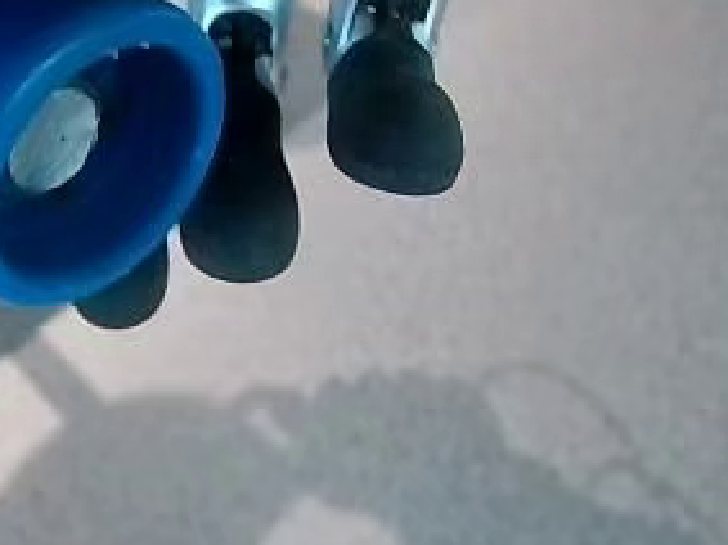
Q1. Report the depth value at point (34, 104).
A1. 2.6 inches

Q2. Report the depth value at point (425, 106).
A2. 4.7 inches

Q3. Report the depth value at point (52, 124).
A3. 3.1 inches

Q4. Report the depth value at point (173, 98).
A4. 3.3 inches

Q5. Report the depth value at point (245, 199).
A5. 4.5 inches

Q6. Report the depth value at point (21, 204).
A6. 3.0 inches

